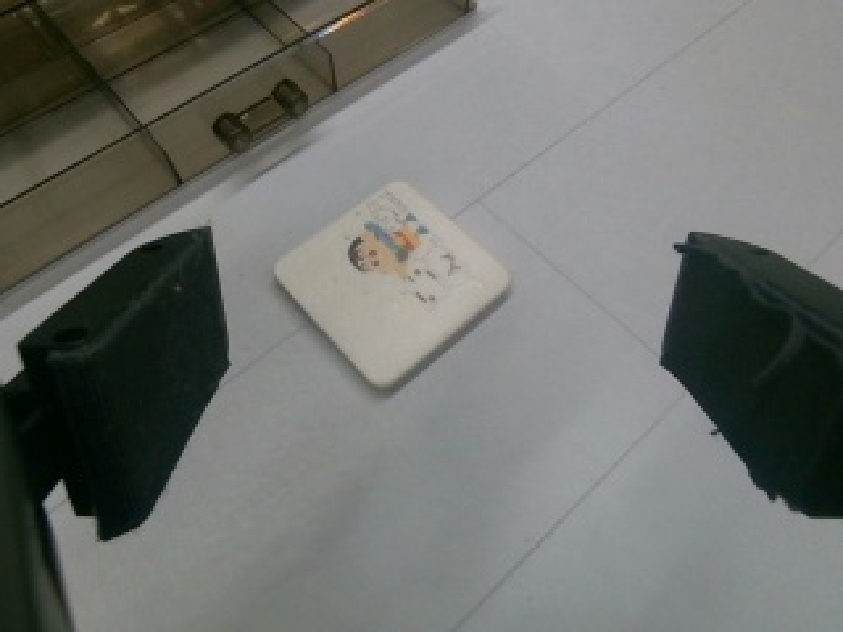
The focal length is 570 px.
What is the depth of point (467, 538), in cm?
15.1
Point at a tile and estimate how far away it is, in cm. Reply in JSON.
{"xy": [388, 280], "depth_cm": 18.1}
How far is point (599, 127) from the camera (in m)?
0.22
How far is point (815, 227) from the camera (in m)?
0.19
